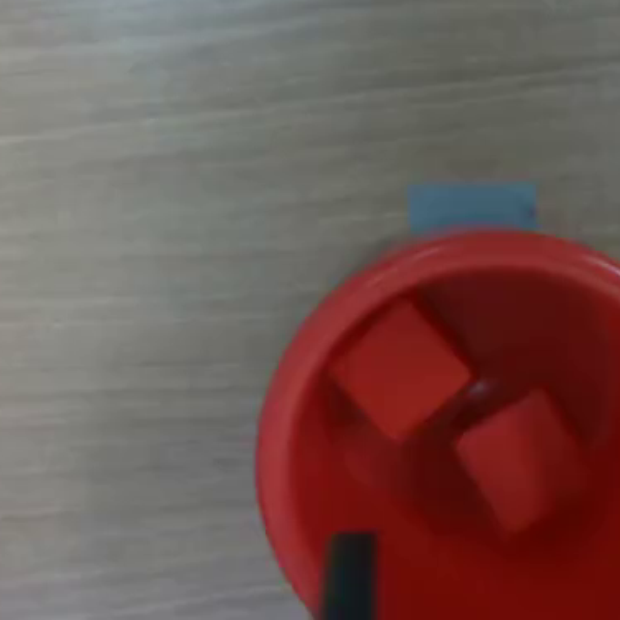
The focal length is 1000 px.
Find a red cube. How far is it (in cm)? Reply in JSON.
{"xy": [399, 371], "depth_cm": 24.6}
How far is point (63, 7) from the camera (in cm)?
25.8
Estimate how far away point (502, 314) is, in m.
0.27
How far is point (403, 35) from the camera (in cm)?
26.0
